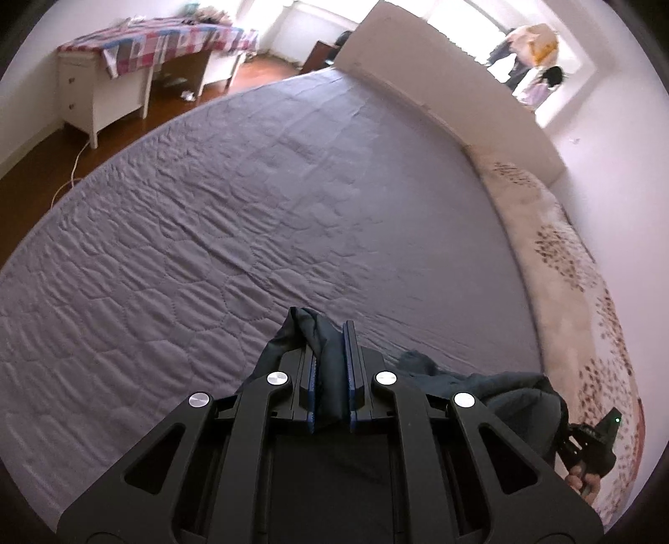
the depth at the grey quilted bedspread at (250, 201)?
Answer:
About 31.2 cm from the camera.
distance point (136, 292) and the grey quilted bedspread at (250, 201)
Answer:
Roughly 18.4 cm in a straight line.
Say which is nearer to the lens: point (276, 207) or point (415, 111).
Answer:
Looks like point (276, 207).
